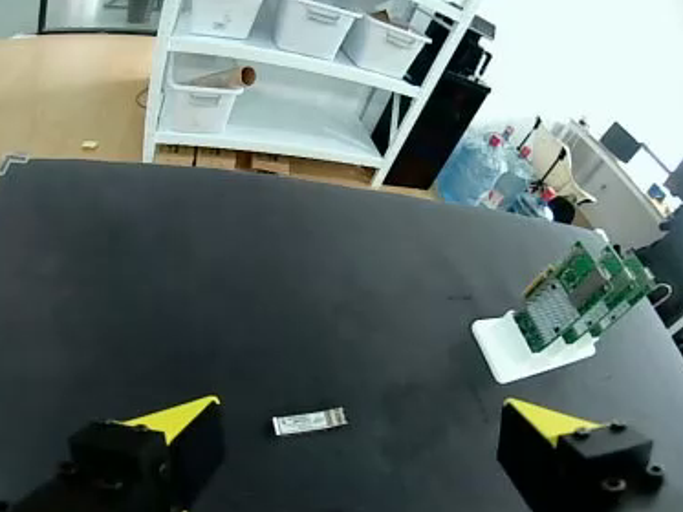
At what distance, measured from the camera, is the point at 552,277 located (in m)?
0.353

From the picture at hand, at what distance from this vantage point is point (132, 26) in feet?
7.791

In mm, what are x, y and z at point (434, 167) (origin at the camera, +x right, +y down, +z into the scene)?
(514, -495, 2055)

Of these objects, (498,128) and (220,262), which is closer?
(220,262)

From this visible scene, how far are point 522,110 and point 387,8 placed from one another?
4.259 ft

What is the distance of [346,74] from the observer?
1.442 meters

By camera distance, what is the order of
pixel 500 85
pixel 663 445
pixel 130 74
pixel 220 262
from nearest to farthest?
pixel 220 262, pixel 663 445, pixel 130 74, pixel 500 85

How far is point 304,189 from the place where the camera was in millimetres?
476

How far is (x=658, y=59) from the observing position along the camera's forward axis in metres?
2.122

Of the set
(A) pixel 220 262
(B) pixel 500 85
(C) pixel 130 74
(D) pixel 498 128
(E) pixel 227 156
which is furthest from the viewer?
(D) pixel 498 128

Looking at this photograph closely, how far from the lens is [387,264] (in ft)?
1.434

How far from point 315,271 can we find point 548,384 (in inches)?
12.09

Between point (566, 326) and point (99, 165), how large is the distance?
53.7 cm

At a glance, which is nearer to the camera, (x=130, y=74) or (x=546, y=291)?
(x=546, y=291)

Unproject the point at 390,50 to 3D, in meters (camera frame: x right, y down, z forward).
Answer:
(0.196, -0.858, 1.429)

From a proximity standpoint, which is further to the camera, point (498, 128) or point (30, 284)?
point (498, 128)

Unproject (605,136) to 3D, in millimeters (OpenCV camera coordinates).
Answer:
(2000, -936, 2338)

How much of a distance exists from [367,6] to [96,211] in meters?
1.846

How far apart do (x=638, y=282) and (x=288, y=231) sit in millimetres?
435

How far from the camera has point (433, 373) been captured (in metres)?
0.353

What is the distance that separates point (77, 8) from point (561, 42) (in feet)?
11.878

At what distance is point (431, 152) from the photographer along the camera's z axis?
1.976 metres

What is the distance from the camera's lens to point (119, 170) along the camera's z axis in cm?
37.8
